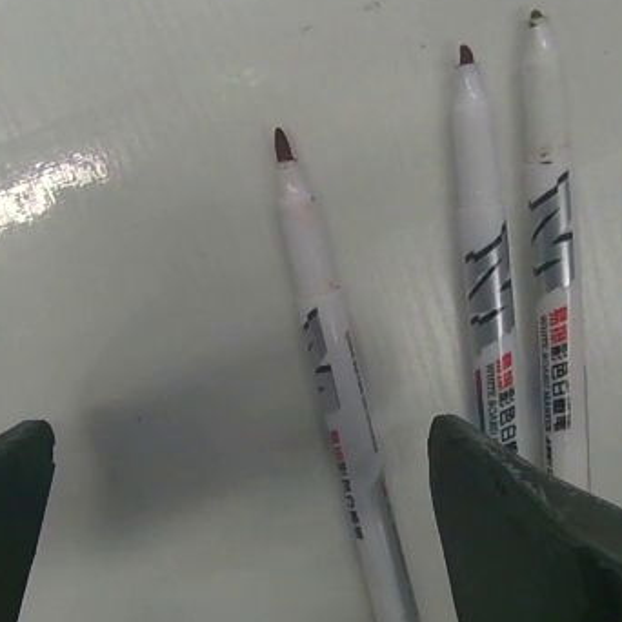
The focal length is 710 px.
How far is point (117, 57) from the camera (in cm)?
14.4
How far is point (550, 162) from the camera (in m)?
0.150
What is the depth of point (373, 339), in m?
0.163
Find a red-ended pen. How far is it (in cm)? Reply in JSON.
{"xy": [342, 399], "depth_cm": 16.2}
